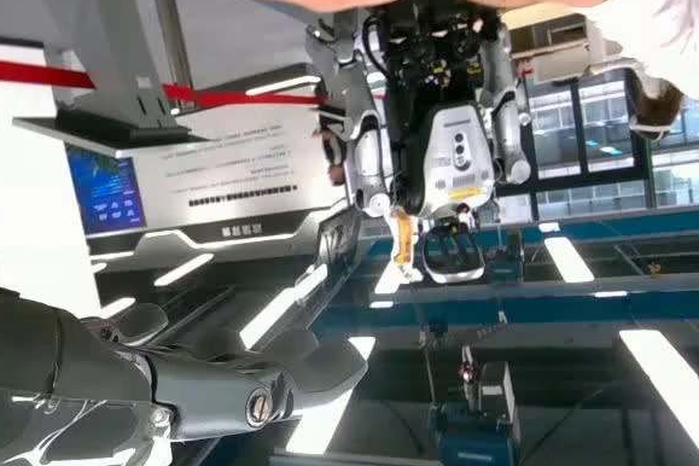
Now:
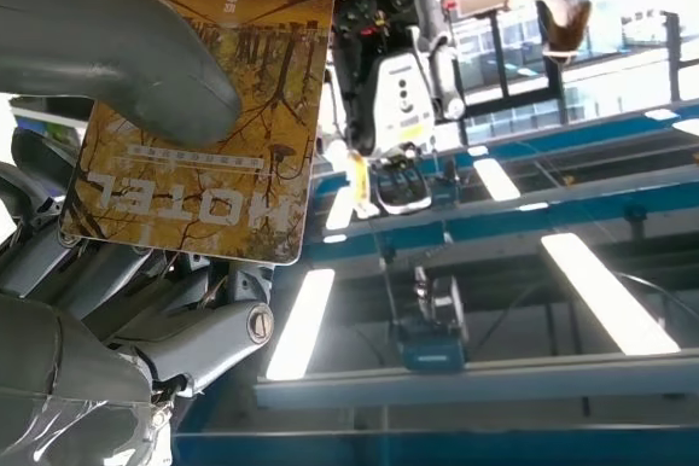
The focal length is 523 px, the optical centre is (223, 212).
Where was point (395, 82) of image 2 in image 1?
[451, 136]
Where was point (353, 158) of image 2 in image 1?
[397, 216]
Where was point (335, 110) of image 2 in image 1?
[380, 160]
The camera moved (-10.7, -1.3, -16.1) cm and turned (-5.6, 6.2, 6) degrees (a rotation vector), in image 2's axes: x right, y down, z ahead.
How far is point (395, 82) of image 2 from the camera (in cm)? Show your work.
In image 1: (451, 136)
Lens distortion: small
Without the rotation = (451, 136) rotated by (5.6, -6.2, -6) degrees = (379, 67)
Parallax in x = 379 - 395 = -16 px
Pixels from centre = 379 - 223 = 156 px
Depth = (focal length * move right - pixels from centre * move ahead) / parallax = (523 * (-10.7) - 156 * (-16.1)) / (-16) = (-5596.1 - (-2511.6)) / (-16) = -3084.5 / (-16) = 192.8 cm
